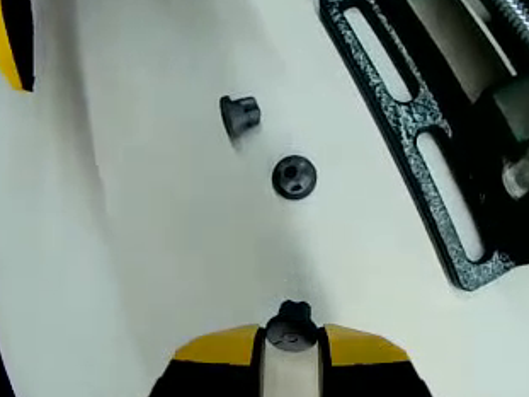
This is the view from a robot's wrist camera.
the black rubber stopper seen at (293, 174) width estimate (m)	0.017
